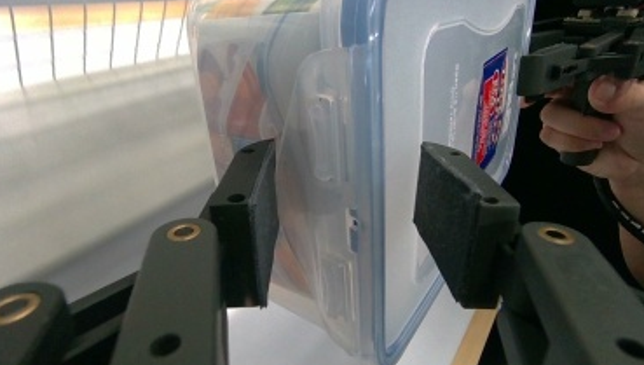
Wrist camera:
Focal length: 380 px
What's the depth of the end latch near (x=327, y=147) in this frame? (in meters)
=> 0.115m
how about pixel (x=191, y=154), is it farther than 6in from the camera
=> yes
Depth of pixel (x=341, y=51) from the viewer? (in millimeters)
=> 100mm
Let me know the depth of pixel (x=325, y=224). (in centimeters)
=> 13.0cm
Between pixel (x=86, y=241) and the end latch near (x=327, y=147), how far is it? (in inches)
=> 8.7in
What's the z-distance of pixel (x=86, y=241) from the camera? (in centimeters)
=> 25.7cm
